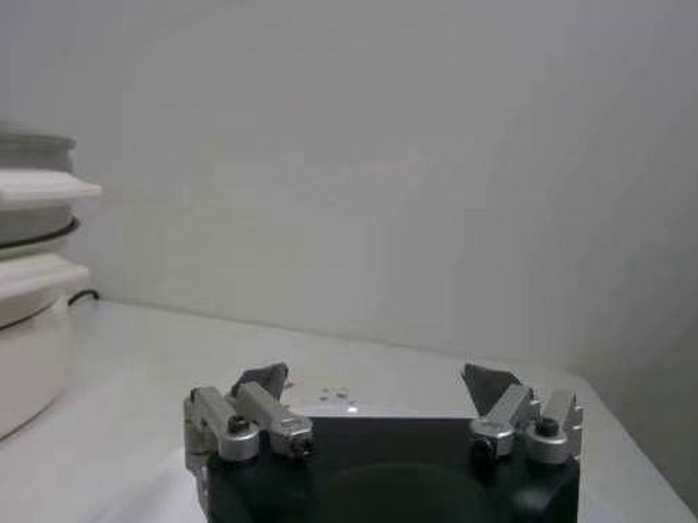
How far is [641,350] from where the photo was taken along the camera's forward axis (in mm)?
569

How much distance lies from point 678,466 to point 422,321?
386mm

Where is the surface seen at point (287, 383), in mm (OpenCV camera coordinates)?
(-62, 124, 476)

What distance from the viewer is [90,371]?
0.46 meters

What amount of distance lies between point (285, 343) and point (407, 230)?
0.21m

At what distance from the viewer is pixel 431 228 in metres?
0.57

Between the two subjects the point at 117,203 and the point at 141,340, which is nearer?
the point at 141,340

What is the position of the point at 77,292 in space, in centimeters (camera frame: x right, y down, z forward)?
(-37.9, 4.3, 65.0)

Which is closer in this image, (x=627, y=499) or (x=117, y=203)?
(x=627, y=499)

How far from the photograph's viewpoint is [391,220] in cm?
57.9

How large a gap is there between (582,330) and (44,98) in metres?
0.76

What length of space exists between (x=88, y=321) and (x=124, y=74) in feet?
1.04

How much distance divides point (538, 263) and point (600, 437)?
0.680ft

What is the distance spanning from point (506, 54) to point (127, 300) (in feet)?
1.92

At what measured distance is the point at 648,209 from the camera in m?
0.54

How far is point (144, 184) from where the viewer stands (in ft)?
2.04

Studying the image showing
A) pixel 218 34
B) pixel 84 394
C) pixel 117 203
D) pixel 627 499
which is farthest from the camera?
pixel 117 203

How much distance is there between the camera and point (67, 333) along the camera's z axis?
405mm

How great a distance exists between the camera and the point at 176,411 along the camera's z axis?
410 millimetres

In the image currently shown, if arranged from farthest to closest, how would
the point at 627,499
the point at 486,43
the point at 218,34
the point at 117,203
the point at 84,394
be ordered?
the point at 117,203
the point at 218,34
the point at 486,43
the point at 84,394
the point at 627,499

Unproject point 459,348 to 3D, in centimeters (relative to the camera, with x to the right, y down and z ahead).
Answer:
(14.4, 11.3, 60.0)

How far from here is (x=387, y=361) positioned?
55.6 centimetres
